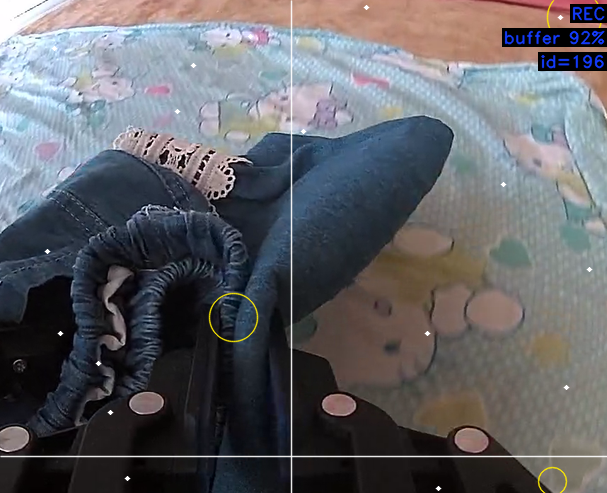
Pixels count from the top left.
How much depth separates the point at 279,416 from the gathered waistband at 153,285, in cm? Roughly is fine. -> 5
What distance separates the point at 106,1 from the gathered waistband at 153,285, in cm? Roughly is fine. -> 87
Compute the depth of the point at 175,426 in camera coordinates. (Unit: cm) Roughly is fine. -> 7
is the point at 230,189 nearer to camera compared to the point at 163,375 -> nope
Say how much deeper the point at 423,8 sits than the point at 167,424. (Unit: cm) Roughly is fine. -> 42
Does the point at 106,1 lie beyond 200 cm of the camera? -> nope
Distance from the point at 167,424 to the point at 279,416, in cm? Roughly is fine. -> 2
